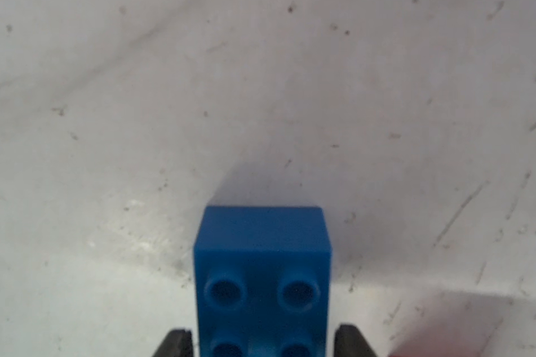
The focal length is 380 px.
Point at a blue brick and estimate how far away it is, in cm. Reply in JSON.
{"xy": [261, 249], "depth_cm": 8.4}
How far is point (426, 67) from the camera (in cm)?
9.2
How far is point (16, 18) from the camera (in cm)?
9.0
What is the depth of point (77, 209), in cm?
10.5
